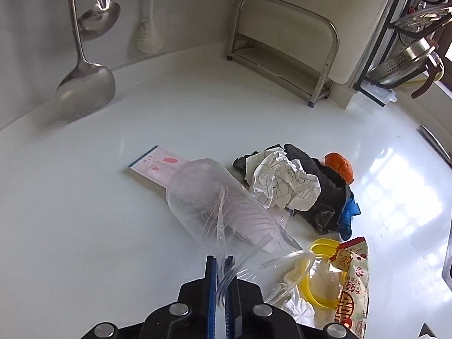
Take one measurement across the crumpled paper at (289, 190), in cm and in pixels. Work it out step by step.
Real span ≈ 6.2 cm
Opposite edges: (259, 163), (308, 208)
Span in pixels = √((308 - 259)² + (208 - 163)²) = 67 px
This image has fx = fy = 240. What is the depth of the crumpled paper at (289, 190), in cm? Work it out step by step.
Depth = focal length · real span / span in pixels = 240 · 6.2 / 67 = 22.2 cm
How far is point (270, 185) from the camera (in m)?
0.210
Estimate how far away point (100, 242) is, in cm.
21.8
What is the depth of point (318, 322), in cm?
19.8
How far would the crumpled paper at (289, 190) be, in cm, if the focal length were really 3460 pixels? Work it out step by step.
Depth = focal length · real span / span in pixels = 3460 · 6.2 / 67 = 320.2 cm
